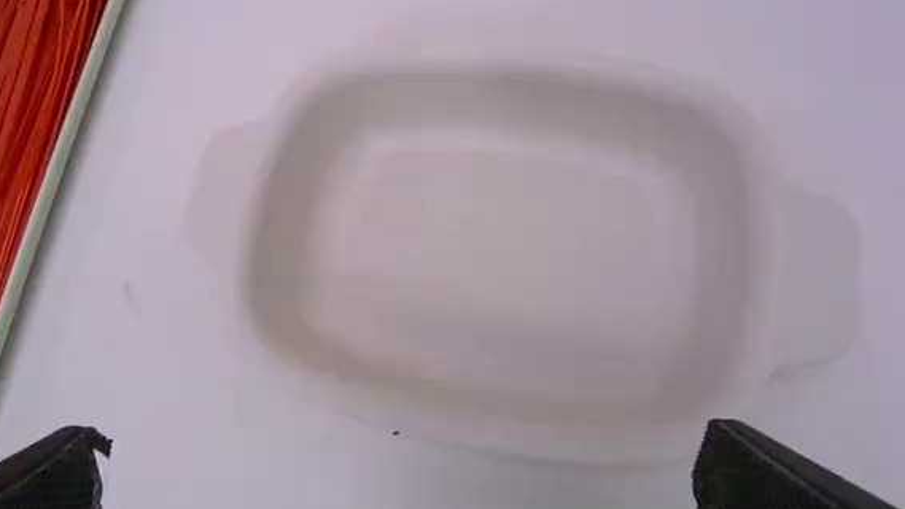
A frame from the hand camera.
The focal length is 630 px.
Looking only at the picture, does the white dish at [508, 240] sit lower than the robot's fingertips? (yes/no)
No.
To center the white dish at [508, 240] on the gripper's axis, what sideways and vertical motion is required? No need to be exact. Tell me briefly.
It's 45 millimeters right and 45 millimeters down.
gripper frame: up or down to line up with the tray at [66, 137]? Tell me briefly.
The gripper should go down.
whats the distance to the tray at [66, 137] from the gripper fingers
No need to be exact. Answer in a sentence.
The gap from the gripper tips to the tray at [66, 137] is around 286 millimeters.
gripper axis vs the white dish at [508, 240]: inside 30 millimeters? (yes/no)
No.
